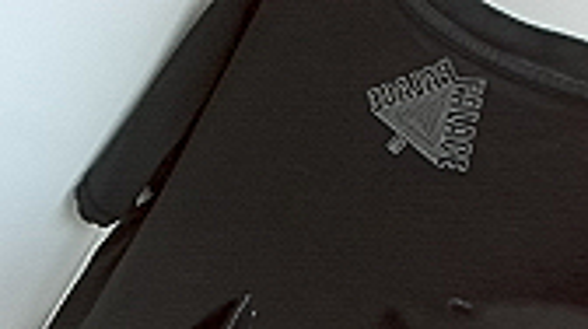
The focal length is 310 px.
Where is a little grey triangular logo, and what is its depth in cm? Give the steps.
Position in the image: (428, 113)
Edge pixels: (367, 96), (477, 119)
Size in pixels = sqrt((477 - 367)^2 + (119 - 96)^2) = 112 px
True size ≈ 6.7 cm
Distance from the camera = focal length * true size / size in pixels = 310 * 6.7 / 112 = 18.5 cm
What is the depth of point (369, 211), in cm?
21.1
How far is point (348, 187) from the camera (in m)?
0.219
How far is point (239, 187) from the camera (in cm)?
26.5
